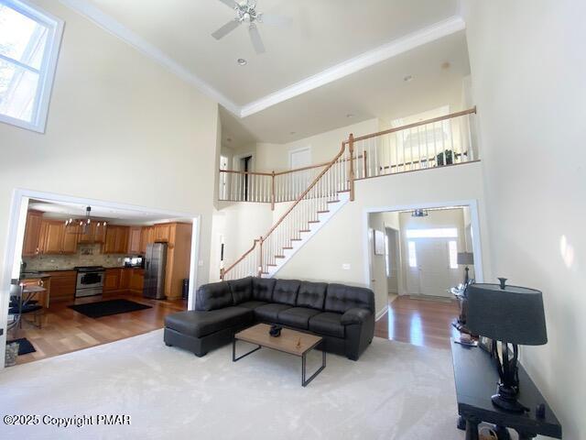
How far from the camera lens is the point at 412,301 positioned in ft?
24.5

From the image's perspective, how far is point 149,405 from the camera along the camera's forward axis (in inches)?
98.7

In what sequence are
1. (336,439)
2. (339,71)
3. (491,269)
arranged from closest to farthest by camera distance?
(336,439), (491,269), (339,71)

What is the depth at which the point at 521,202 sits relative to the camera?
2.04 meters

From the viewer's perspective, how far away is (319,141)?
8.09 metres

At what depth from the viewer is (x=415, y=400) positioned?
265 cm

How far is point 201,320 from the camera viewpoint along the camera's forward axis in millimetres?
3777

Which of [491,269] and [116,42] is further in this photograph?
[116,42]

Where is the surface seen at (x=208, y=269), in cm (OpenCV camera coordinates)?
(-201, 118, 592)

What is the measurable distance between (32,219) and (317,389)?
7.56m

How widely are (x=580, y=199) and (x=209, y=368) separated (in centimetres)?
382

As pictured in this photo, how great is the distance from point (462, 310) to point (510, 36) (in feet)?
10.3

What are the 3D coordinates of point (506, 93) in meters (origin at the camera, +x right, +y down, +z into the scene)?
(1.86, -1.10, 2.17)

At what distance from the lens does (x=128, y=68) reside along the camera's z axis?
4.57 meters

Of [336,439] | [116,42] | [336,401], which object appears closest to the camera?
[336,439]

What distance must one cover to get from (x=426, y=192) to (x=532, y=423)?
3748 millimetres

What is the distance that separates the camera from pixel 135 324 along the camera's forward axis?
5.09m

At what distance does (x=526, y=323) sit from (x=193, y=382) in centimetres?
319

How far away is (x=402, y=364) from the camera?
3463mm

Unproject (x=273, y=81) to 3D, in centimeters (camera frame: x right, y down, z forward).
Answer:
(-47, -329, 593)

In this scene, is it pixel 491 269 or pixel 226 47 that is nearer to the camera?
pixel 491 269

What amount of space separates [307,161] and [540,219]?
6996 mm

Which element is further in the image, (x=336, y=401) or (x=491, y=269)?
(x=491, y=269)
